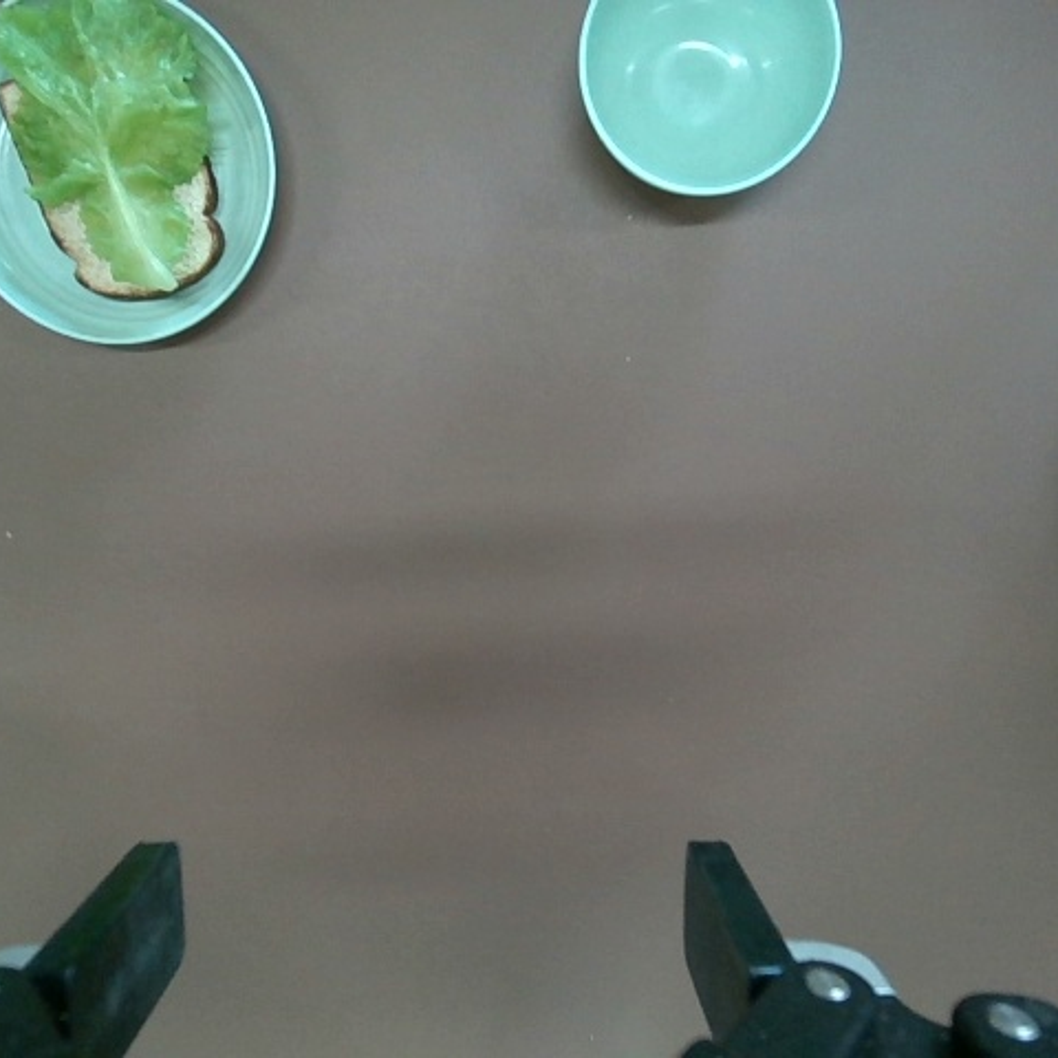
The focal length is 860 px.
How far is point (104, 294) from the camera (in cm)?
51.5
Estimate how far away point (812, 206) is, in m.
0.500
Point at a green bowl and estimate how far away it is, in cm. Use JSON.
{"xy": [706, 93], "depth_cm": 48.5}
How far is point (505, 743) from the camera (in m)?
0.574
